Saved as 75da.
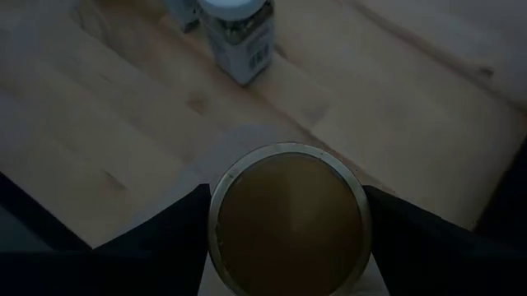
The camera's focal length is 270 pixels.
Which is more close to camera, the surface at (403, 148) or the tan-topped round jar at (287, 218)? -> the tan-topped round jar at (287, 218)
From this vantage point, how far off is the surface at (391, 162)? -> roughly 241 mm
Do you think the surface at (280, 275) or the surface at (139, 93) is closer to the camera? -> the surface at (280, 275)
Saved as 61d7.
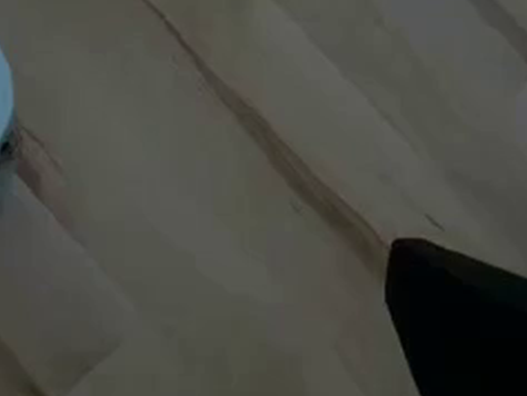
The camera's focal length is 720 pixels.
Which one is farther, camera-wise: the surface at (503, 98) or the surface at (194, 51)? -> the surface at (503, 98)
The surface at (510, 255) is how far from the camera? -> roughly 347 mm
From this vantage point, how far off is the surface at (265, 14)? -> roughly 323 mm
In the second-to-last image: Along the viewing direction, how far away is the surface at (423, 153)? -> roughly 242 mm
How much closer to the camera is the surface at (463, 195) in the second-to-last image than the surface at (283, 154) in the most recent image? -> 78 mm
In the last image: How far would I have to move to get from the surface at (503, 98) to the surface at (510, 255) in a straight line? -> roughly 72 mm
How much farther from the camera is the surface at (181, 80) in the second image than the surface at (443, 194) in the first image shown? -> 65 mm
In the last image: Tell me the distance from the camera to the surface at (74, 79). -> roughly 282 mm
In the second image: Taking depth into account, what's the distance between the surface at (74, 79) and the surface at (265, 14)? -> roughly 92 mm
